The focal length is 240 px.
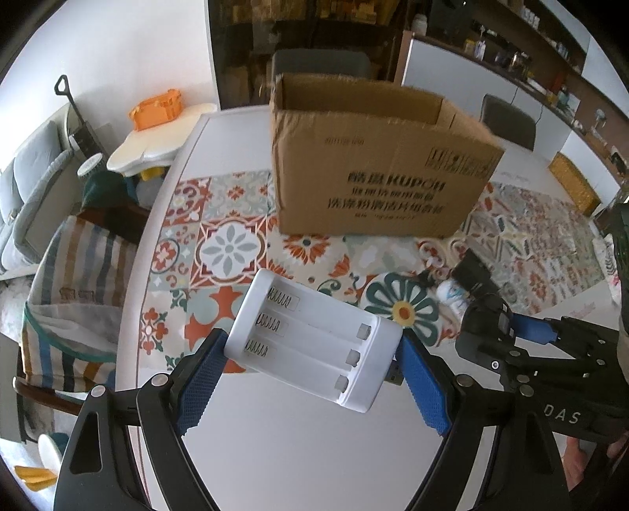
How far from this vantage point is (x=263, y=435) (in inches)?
6.82

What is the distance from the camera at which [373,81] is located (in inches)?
9.21

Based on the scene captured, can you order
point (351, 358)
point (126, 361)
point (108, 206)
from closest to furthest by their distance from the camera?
point (351, 358), point (126, 361), point (108, 206)

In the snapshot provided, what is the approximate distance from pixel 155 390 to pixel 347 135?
19.9 centimetres

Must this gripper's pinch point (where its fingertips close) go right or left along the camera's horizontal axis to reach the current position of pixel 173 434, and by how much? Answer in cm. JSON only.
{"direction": "left", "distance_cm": 3.8}

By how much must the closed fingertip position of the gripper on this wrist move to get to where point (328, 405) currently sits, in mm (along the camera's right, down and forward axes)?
(15, 89, 60)

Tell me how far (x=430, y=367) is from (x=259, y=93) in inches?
51.98

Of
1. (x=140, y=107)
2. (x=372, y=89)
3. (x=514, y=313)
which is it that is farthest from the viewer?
(x=140, y=107)

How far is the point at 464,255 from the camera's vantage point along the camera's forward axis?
28.3 cm

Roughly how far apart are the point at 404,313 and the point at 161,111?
1.451 meters

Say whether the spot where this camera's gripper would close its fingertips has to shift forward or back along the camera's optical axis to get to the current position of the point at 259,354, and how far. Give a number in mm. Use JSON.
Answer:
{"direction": "back", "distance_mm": 25}

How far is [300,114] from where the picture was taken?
15.3cm

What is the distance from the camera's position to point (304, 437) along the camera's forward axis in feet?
0.573

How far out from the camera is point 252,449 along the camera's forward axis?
0.542 feet

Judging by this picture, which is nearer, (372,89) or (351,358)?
(351,358)

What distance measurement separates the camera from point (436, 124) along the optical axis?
277 millimetres

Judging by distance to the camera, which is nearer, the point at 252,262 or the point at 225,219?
the point at 252,262

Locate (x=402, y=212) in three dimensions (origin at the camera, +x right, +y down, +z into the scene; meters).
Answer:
(0.099, -0.060, 0.247)

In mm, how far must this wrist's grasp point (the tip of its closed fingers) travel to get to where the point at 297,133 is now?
143

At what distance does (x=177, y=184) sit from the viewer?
33.6cm

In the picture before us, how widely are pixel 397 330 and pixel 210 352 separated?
0.084 meters

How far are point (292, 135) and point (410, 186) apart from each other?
0.124m

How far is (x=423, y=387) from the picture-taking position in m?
0.081

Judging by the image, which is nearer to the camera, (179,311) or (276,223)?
(179,311)

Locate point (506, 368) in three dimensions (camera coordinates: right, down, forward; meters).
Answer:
(0.111, 0.058, 0.096)

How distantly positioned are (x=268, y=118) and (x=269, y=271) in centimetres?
48.1

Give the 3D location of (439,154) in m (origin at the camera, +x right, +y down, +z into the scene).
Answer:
(0.116, -0.102, 0.179)
